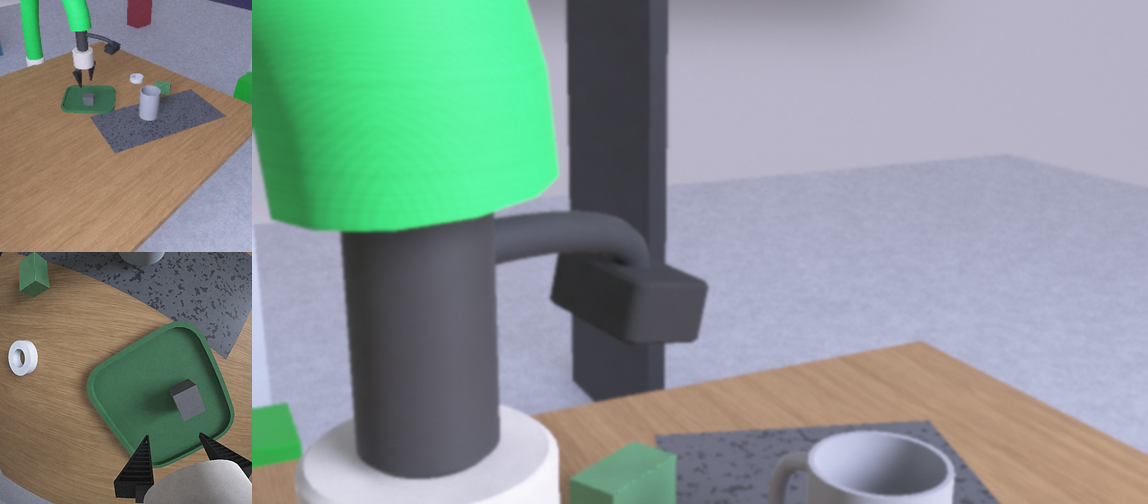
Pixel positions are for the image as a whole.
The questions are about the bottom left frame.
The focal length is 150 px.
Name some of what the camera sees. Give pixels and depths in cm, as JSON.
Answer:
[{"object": "tray", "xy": [148, 397], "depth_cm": 21.9}, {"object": "block", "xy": [187, 399], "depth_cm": 17.7}]

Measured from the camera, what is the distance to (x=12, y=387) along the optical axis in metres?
0.251

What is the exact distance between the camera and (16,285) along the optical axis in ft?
0.683

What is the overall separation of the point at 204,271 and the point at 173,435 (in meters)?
0.270

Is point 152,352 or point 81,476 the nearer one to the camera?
point 152,352

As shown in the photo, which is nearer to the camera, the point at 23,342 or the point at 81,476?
the point at 23,342

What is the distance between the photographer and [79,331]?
0.703 ft

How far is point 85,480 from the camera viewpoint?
0.914ft

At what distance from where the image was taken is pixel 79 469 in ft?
0.892

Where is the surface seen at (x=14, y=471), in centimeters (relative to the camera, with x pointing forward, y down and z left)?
(32.0, 28.6, 35.0)

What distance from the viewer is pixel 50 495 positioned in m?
0.319

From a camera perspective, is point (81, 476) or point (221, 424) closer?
point (221, 424)

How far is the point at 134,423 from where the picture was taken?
0.230 meters

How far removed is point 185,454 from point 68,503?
0.373 m

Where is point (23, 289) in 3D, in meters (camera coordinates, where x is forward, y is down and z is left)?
(0.170, -0.135, 0.161)

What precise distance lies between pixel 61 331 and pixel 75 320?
0.092ft

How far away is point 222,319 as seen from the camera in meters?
0.185

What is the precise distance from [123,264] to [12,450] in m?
0.484
